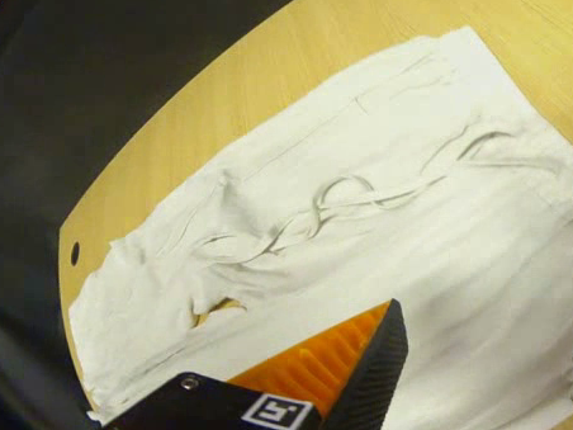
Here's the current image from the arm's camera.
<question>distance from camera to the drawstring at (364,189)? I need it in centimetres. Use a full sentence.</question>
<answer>Looking through the camera, the drawstring at (364,189) is about 30.2cm away.</answer>
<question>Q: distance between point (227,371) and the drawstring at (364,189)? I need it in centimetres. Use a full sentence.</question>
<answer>The drawstring at (364,189) lies at a distance from point (227,371) of about 21.1cm.</answer>
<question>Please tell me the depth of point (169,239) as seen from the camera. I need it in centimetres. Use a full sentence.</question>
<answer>Point (169,239) appears at a camera distance of 47.0cm.</answer>
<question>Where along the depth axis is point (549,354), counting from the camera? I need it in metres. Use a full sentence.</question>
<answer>In camera coordinates, point (549,354) has a depth of 0.173m.</answer>
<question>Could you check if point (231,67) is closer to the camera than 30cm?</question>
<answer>nope</answer>
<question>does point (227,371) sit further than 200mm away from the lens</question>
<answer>yep</answer>
